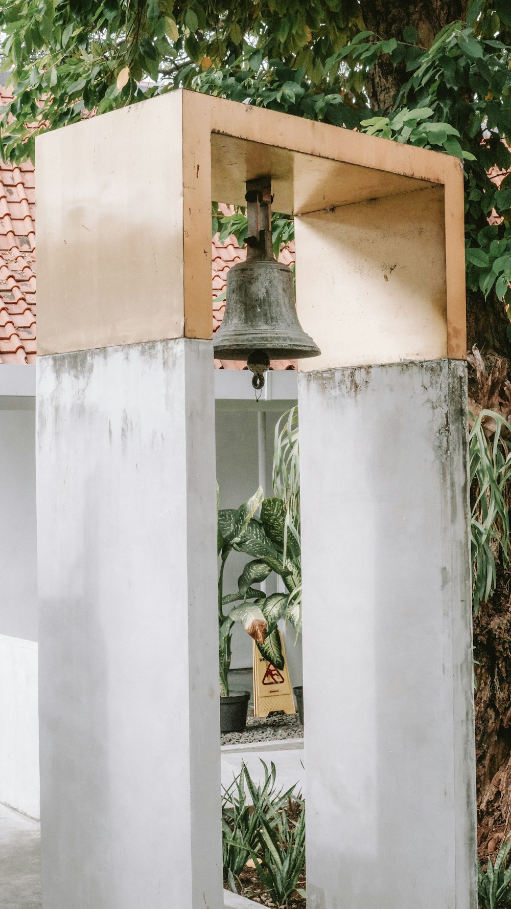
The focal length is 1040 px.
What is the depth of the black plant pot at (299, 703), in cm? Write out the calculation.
Edges: (300, 685), (302, 725)
True size ≈ 30.9 cm
Apparent size = sqrt((302 - 300)^2 + (725 - 685)^2) = 40 px
Depth = focal length * true size / apparent size = 1040 * 30.9 / 40 = 803.4 cm
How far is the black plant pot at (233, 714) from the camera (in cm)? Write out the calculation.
Edges: (234, 691), (234, 731)
True size ≈ 29.5 cm
Apparent size = 731 - 691 = 40 px
Depth = focal length * true size / apparent size = 1040 * 29.5 / 40 = 767.0 cm
